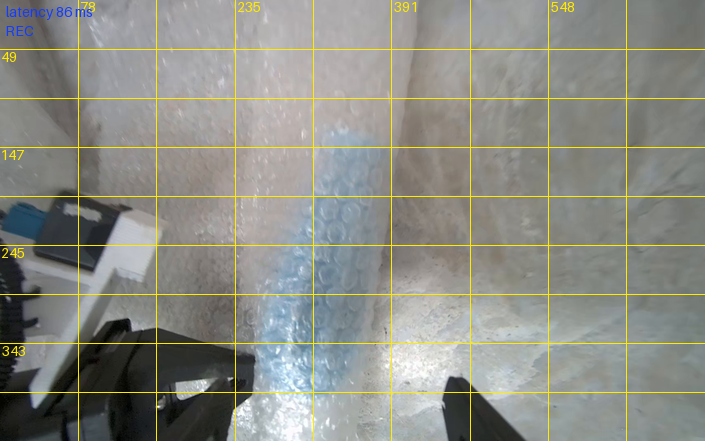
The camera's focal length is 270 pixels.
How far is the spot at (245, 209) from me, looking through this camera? Approx. 20.5 centimeters.
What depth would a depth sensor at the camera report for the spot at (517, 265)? Approx. 15.8 centimeters.
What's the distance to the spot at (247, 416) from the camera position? Approx. 20.9 centimeters.
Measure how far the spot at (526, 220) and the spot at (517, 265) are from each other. Approx. 2.4 centimeters.
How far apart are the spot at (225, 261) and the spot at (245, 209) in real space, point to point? Approx. 4.3 centimeters.
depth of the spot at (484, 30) Approx. 16.1 centimeters.
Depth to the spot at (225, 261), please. Approx. 21.1 centimeters.
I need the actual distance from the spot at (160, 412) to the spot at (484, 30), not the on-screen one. Approx. 27.8 centimeters.
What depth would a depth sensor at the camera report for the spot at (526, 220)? Approx. 15.7 centimeters.
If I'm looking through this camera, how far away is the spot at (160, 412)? Approx. 15.3 centimeters.
